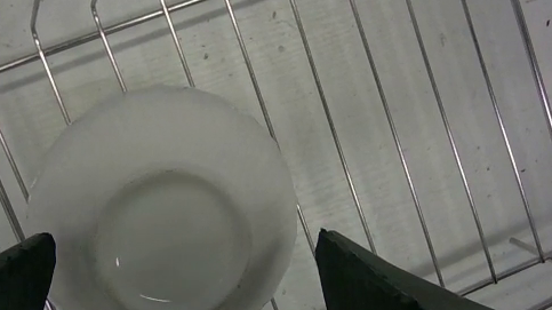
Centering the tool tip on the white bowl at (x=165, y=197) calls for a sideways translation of 0.9cm left.
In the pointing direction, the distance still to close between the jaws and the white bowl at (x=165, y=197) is 1.0cm.
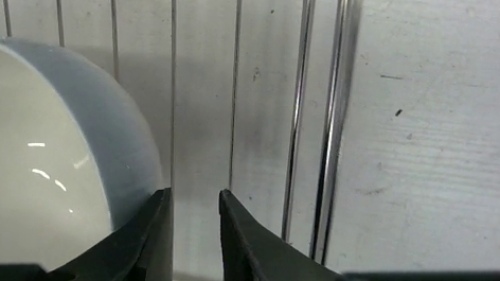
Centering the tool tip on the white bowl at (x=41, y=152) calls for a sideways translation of 6.7cm left.
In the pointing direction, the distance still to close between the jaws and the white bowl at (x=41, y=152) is 2.9cm.
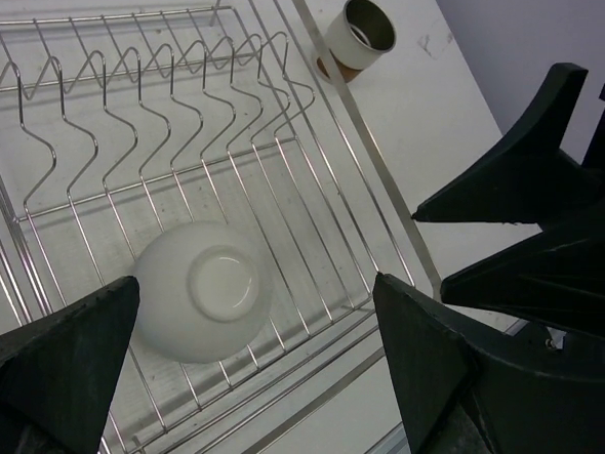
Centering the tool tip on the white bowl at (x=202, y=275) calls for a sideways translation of 4.9cm left.
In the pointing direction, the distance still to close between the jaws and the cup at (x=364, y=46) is 36.4cm.
